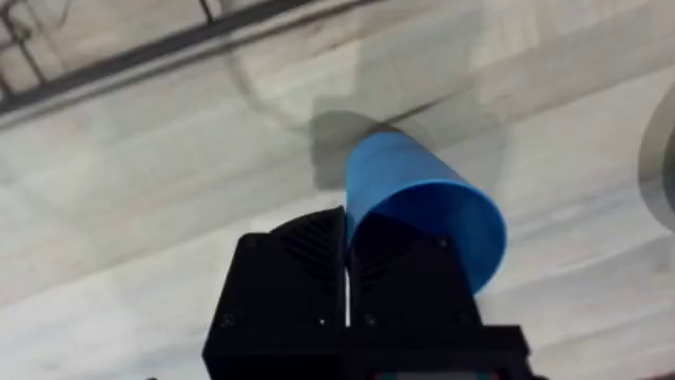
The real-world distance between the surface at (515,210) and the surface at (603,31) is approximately 0.132m.
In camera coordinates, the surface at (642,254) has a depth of 0.315m.
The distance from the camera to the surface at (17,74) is 0.244m.
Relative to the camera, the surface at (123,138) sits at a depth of 0.265m.
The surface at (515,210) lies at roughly 0.296m from the camera.
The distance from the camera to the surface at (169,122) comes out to 0.261m.
